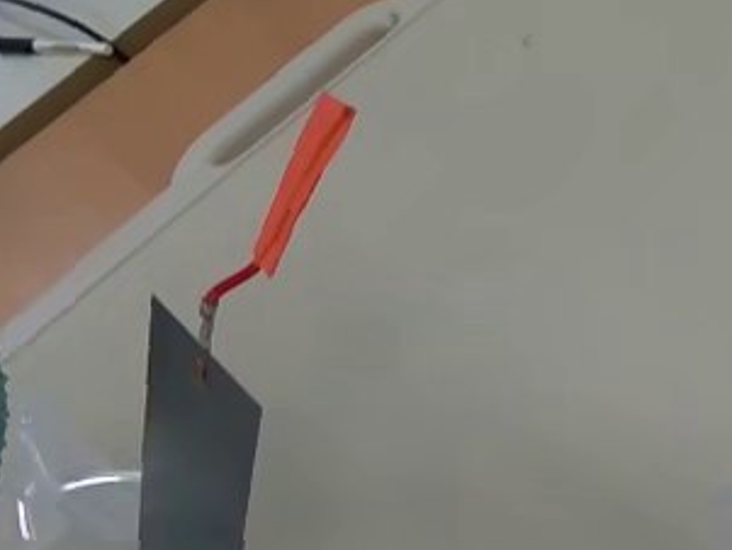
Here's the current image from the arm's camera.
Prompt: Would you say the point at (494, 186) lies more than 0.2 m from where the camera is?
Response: yes

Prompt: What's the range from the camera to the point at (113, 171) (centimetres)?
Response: 78.8 cm.

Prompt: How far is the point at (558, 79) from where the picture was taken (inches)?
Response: 14.4 in.

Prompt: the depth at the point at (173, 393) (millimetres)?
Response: The point at (173, 393) sits about 189 mm away.

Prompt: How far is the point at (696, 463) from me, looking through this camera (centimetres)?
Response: Roughly 26.0 cm.

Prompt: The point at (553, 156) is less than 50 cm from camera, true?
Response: yes

